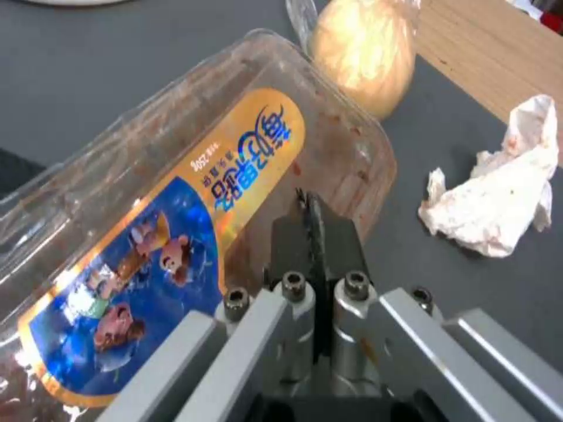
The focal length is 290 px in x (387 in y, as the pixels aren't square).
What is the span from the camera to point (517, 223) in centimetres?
15.9

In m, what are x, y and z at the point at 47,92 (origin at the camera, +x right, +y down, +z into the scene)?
(-0.150, -0.056, 0.181)

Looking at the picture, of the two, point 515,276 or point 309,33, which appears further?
point 309,33

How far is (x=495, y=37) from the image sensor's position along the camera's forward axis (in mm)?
322

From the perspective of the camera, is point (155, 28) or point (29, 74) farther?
point (155, 28)

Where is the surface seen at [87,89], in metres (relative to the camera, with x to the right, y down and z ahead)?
(-0.129, -0.059, 0.187)

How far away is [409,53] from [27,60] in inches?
10.35

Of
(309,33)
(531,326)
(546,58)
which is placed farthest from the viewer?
(546,58)

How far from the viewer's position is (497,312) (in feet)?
0.520

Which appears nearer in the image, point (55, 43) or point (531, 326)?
point (531, 326)

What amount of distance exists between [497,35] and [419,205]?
0.852 feet

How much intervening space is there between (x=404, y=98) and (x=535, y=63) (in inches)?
7.72

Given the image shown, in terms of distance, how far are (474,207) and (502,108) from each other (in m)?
0.142

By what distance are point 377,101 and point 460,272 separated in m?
0.102

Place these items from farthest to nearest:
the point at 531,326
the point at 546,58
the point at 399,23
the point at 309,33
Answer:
the point at 546,58, the point at 309,33, the point at 399,23, the point at 531,326

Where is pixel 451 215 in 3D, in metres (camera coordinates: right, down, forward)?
(0.101, 0.003, 0.170)

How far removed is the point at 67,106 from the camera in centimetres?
17.8

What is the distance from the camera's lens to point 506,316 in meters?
0.158

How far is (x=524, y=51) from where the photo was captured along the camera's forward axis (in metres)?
0.318

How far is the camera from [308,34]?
0.820 feet

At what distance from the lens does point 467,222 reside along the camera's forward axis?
166mm

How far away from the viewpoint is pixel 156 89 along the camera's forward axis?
0.196 metres

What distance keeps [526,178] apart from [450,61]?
0.157 metres
